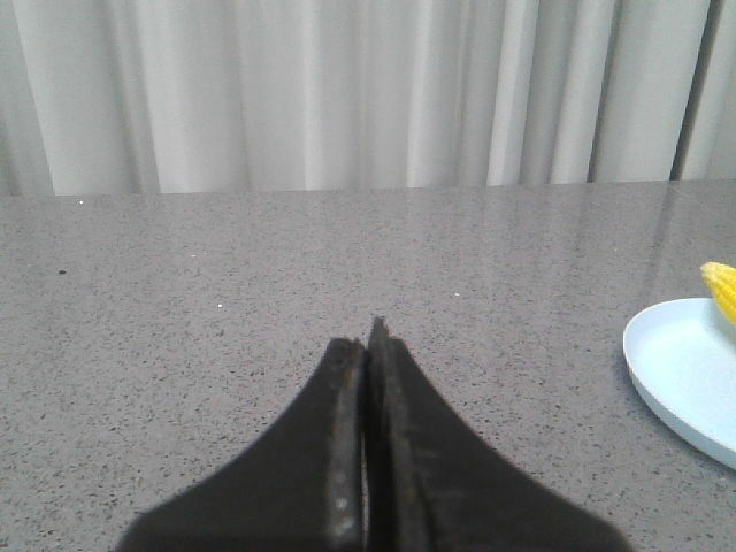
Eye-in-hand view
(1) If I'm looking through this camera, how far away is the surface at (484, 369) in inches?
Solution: Approximately 15.2 inches.
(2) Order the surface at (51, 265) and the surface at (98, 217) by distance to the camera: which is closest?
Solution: It looks like the surface at (51, 265) is nearer.
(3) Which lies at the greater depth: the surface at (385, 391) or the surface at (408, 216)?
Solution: The surface at (408, 216) is more distant.
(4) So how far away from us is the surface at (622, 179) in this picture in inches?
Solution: 29.9 inches.
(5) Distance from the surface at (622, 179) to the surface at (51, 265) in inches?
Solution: ~26.9 inches
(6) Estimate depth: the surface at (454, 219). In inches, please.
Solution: About 24.9 inches from the camera.
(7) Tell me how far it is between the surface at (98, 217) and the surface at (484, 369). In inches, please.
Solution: Best guess: 18.3 inches.
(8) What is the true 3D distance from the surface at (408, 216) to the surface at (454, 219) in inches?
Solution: It comes to 2.0 inches.
